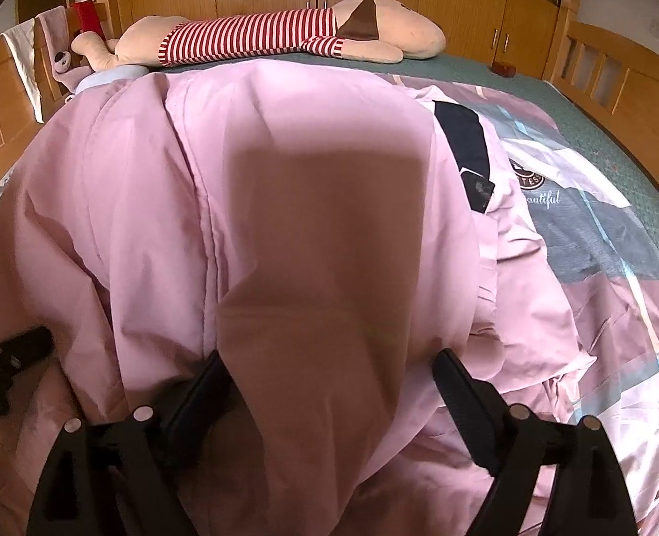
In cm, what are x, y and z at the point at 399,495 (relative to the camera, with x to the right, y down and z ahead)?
(3.1, 9.9, 9.4)

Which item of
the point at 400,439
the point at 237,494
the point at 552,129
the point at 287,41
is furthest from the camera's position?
the point at 287,41

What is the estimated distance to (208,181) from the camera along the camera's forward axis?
0.355 feet

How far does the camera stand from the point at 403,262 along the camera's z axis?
0.347 ft

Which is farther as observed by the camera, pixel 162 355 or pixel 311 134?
pixel 311 134

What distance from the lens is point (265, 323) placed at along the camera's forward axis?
9.3 centimetres

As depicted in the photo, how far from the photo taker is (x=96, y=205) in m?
0.094

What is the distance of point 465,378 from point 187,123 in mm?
154

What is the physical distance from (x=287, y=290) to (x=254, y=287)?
0.46 inches

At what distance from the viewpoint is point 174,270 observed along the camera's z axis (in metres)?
0.096

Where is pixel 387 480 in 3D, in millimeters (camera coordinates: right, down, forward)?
(26, 94, 100)

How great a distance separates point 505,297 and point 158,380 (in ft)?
0.622

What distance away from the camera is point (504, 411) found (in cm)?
6.5

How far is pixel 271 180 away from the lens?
106 millimetres

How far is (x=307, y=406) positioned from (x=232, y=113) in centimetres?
12.1

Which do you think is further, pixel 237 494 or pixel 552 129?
pixel 552 129

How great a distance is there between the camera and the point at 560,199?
0.280m

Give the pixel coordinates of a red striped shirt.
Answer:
(263,32)
